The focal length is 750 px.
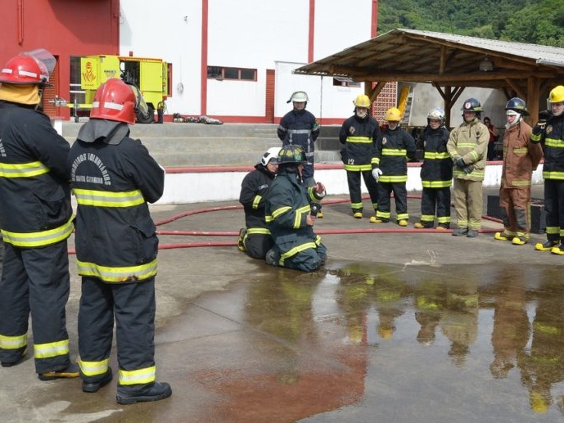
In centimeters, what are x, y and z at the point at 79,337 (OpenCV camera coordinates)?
(-122, 76, 453)

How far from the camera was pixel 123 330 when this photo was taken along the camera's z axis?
4325mm

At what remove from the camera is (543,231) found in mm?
10900

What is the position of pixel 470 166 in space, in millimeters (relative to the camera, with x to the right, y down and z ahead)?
(2561, -613, 10078)

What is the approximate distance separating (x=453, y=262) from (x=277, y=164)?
93.9 inches

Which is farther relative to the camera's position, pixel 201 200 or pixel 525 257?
pixel 201 200

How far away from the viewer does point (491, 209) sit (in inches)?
492

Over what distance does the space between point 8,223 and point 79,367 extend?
1009 mm

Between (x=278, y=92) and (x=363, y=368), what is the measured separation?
70.9 feet

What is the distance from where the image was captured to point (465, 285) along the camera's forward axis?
743cm

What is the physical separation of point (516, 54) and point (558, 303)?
11278 millimetres

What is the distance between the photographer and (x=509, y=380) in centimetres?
476

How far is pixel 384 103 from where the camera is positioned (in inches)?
1234

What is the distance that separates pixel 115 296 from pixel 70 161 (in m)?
0.83

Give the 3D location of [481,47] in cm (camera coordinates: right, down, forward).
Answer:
(469, -386, 1737)

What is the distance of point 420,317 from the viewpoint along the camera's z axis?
6.27m

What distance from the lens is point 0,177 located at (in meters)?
4.77

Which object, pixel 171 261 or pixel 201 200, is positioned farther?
pixel 201 200

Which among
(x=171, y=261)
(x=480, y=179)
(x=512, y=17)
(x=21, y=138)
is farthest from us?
(x=512, y=17)

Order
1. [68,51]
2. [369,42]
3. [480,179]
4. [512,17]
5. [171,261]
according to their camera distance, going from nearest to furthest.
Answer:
[171,261] < [480,179] < [369,42] < [68,51] < [512,17]

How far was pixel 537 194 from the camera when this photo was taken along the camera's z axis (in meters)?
15.9

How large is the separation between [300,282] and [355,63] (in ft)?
50.0

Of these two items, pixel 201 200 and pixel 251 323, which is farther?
pixel 201 200
